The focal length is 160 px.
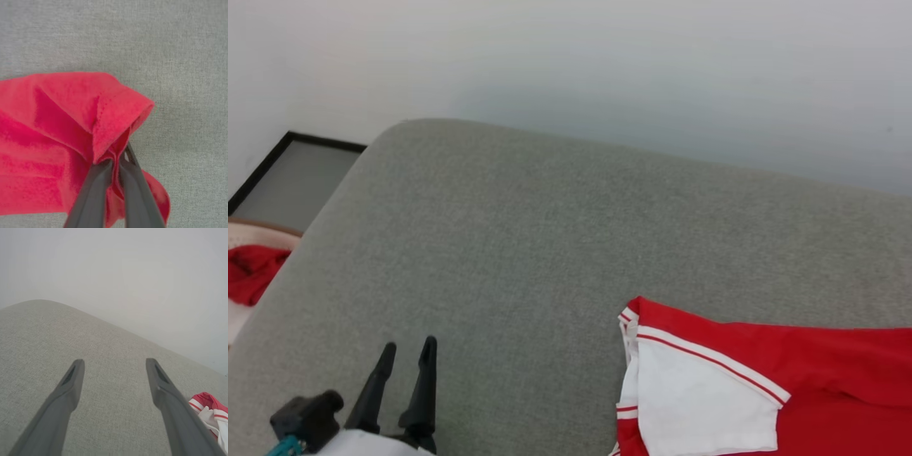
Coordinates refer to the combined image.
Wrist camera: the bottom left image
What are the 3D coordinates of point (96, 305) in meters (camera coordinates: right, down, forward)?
(-0.078, -0.167, 0.723)

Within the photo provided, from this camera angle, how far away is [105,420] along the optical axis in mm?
215

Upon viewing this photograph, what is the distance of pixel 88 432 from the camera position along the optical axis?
7.76 inches

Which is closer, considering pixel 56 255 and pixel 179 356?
pixel 179 356

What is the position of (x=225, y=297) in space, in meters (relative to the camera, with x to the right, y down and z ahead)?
(0.445, -0.177, 0.596)

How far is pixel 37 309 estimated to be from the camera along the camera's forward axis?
1.371 feet

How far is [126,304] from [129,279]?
0.344 ft

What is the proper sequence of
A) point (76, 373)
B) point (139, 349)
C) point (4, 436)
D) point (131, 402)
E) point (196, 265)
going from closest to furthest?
point (76, 373), point (4, 436), point (131, 402), point (139, 349), point (196, 265)

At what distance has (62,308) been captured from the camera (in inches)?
19.01

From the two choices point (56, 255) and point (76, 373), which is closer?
point (76, 373)

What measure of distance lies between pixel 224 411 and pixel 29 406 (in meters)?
0.286

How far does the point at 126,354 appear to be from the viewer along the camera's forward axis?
357 mm

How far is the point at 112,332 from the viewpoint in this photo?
0.434 meters

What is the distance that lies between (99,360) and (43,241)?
0.629 m

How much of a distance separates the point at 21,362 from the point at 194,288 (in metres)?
0.637

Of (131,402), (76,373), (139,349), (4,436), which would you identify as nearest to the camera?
(76,373)

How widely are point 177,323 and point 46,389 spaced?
0.617 meters

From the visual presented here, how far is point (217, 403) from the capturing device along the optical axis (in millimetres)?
256

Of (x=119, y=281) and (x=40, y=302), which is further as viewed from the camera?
(x=119, y=281)

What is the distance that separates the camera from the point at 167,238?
54.1 cm

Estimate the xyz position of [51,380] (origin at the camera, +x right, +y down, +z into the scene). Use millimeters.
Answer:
(-93, 57, 237)

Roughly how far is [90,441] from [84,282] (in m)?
0.635

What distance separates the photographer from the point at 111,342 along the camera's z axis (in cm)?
37.8
